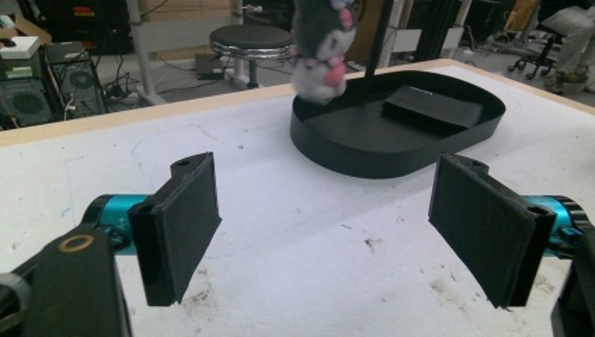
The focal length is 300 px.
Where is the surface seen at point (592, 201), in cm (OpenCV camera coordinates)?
(29.0, 3.3, 29.5)

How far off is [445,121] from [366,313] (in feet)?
0.890

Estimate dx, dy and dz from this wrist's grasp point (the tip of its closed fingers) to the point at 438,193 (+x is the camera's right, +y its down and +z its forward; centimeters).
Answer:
(3.7, 0.2, -1.0)

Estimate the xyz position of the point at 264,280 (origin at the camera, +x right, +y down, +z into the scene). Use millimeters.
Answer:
(-19, 69, 186)

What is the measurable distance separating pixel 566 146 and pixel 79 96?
5.014 ft

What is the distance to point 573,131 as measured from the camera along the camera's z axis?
17.44 inches

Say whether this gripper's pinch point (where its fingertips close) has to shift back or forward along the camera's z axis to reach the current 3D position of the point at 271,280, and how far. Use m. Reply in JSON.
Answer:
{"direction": "forward", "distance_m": 0.074}

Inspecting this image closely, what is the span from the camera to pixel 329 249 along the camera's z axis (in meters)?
0.210

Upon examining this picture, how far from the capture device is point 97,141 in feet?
0.952

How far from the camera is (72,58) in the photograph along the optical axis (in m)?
1.193

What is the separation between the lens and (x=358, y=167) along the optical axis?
0.274 m

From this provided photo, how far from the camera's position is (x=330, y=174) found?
281 mm

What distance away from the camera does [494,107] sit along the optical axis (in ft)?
1.305

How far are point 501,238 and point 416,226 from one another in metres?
0.172

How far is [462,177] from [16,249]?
248 millimetres

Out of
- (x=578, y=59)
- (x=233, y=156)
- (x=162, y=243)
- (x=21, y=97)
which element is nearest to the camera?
(x=162, y=243)

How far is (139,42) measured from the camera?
4.859ft

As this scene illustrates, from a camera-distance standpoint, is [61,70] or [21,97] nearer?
[21,97]

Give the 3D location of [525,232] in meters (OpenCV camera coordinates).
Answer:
(0.051, 0.014, 0.067)

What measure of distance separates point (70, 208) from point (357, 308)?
210 millimetres

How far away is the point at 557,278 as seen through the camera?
209 millimetres

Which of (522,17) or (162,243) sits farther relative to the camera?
(522,17)

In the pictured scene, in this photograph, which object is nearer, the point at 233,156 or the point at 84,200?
the point at 84,200

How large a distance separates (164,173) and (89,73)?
1269 mm

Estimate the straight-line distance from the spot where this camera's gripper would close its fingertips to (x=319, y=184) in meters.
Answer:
0.157

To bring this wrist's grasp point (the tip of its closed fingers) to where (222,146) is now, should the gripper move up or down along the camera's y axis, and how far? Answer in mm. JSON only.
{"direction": "up", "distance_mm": 27}

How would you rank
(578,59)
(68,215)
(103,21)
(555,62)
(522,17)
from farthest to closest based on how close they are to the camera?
(522,17) > (555,62) > (578,59) > (103,21) > (68,215)
